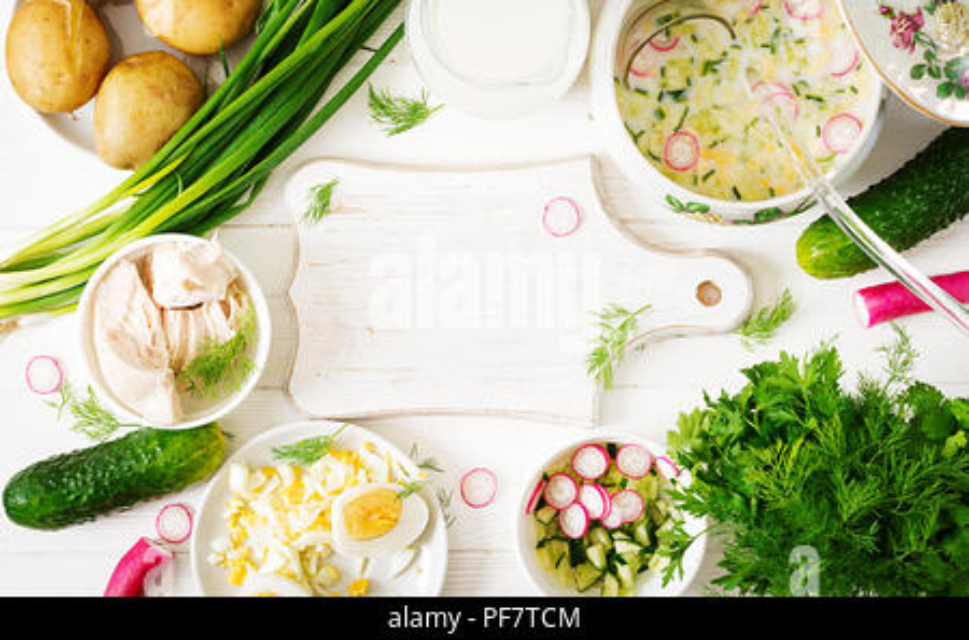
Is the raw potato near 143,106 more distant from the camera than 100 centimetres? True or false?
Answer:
false
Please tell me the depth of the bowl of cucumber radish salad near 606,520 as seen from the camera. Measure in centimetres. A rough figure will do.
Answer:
80 centimetres
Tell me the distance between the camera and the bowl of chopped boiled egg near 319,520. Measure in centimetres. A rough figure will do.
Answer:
79 centimetres
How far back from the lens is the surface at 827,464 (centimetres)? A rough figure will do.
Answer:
70 centimetres
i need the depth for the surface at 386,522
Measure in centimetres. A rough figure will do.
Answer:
78 centimetres
